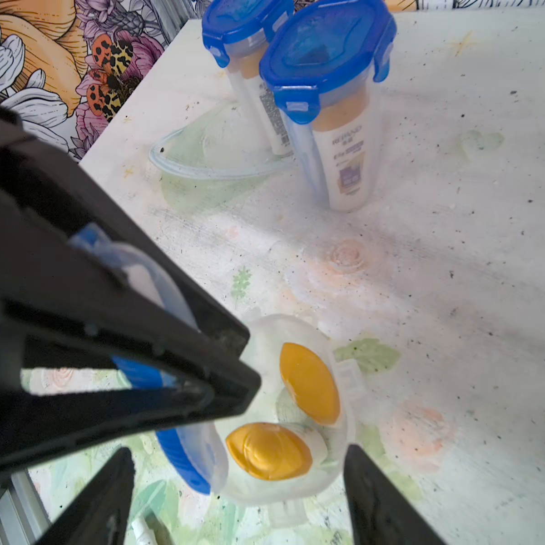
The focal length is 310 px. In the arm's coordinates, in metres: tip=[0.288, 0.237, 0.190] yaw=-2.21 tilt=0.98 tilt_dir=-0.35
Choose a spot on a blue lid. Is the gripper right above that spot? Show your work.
Blue lid: at (336, 37)
Spot straight below the gripper: (288, 455)
Error right in the image ≈ 0.056 m
Error up in the image ≈ 0.233 m
Image right, in the arm's axes = (cos(yaw), sin(yaw)) = (cos(-2.21), sin(-2.21)) = (-0.597, -0.803)
Image up, in the arm's axes = (-sin(yaw), cos(yaw)) = (0.803, -0.597)
Move = error right * image right + error up * image up = 0.056 * (-0.597, -0.803) + 0.233 * (0.803, -0.597) = (0.154, -0.184) m
New position = tip + move = (0.288, 0.237) + (0.154, -0.184) = (0.442, 0.053) m
Distance to move = sqrt(0.154^2 + (-0.184)^2) = 0.240 m
Lined up (within 0.02 m)? 0.240 >= 0.02, so no
